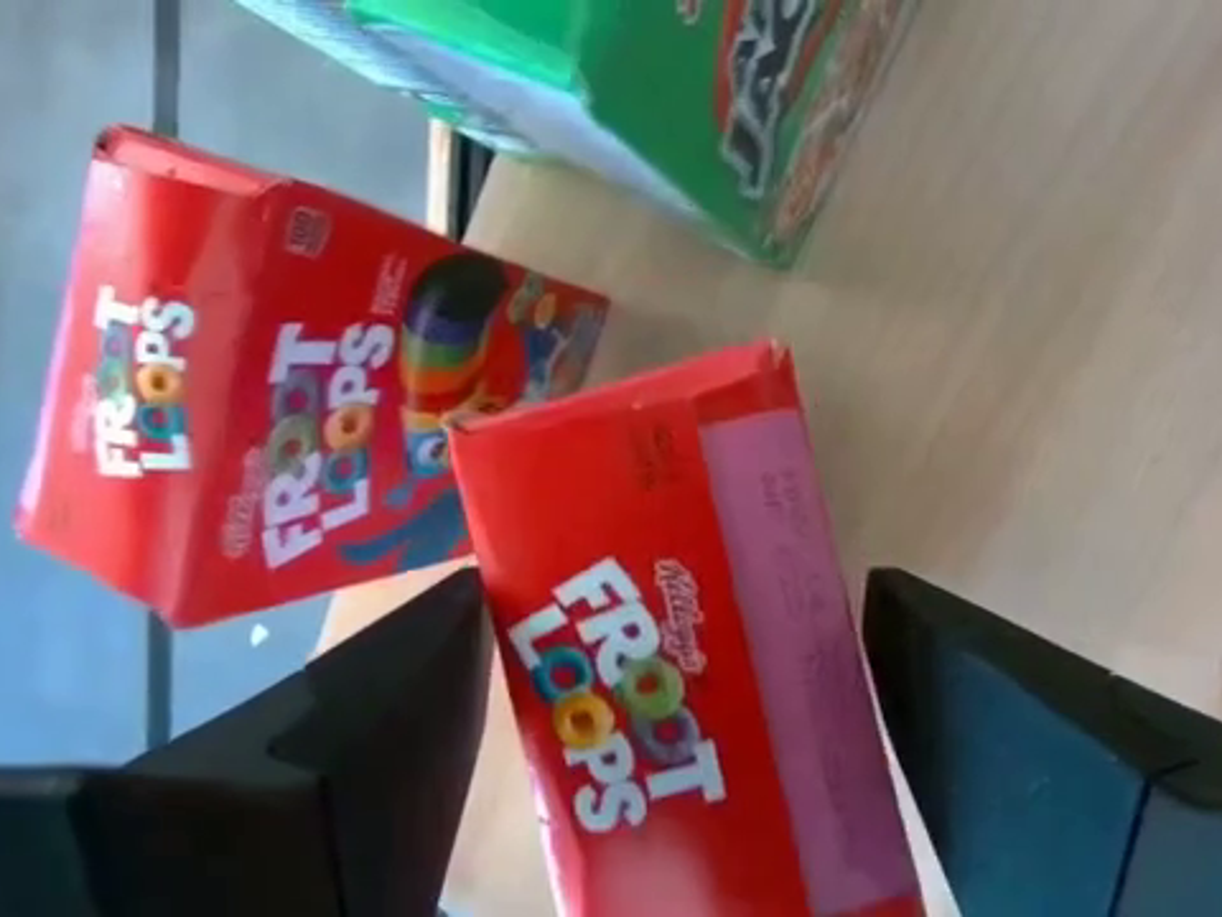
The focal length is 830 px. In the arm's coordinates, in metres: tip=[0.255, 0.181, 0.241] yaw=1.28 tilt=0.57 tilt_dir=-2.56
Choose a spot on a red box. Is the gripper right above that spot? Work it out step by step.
Red box: pixel (673, 635)
Going straight down, the gripper lands at: (693, 609)
Error right in the image ≈ 0.005 m (measured parallel to the ground, though from here the point appears left of the landing spot)
Error up in the image ≈ 0.000 m
Image right, in the arm's axes = (cos(yaw), sin(yaw)) = (cos(1.28), sin(1.28)) = (0.287, 0.958)
Image up, in the arm's axes = (-sin(yaw), cos(yaw)) = (-0.958, 0.287)
Move = error right × image right + error up × image up = 0.005 × (0.287, 0.958) + 0.000 × (-0.958, 0.287) = (0.001, 0.005) m
New position = tip + move = (0.255, 0.181) + (0.001, 0.005) = (0.256, 0.186) m
Distance to move = √(0.001² + 0.005²) = 0.005 m
Lined up (within 0.02 m)? 0.005 < 0.02, so yes
